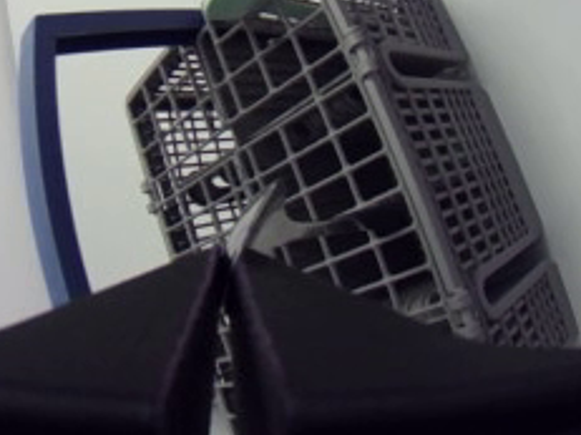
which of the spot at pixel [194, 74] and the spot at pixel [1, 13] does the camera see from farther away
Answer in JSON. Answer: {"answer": "spot at pixel [1, 13]"}
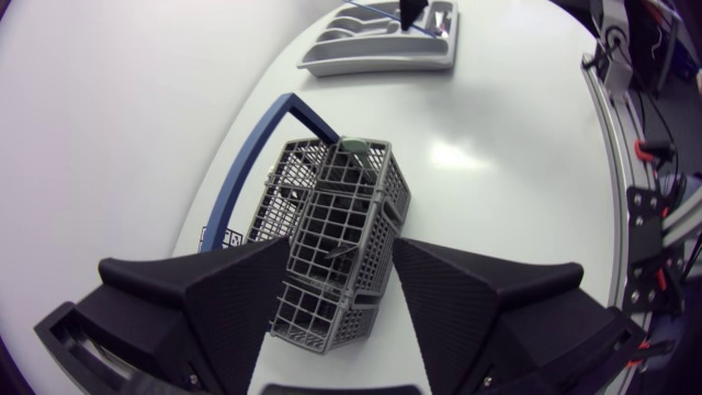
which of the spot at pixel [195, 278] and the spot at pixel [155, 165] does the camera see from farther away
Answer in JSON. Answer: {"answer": "spot at pixel [155, 165]"}
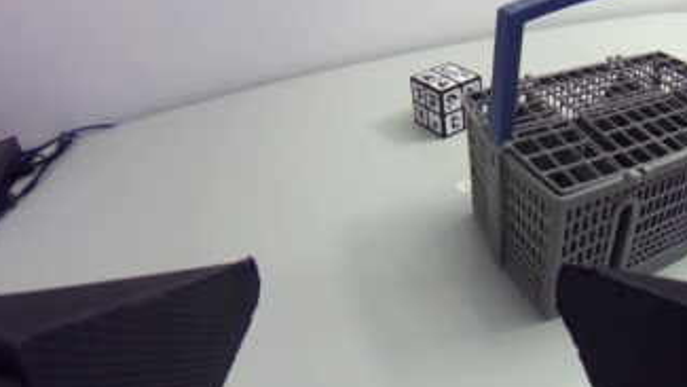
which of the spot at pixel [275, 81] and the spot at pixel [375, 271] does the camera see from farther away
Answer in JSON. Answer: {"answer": "spot at pixel [275, 81]"}
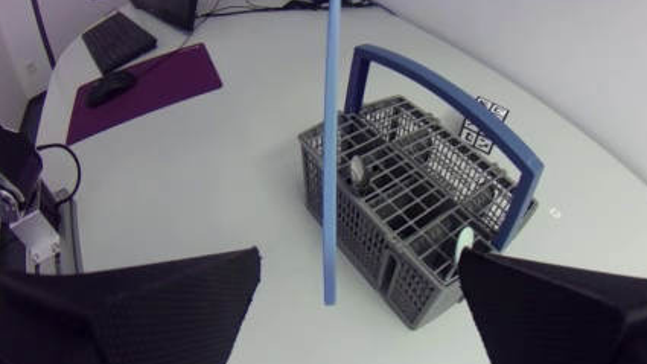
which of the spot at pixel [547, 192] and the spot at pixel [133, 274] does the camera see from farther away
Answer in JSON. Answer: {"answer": "spot at pixel [547, 192]"}
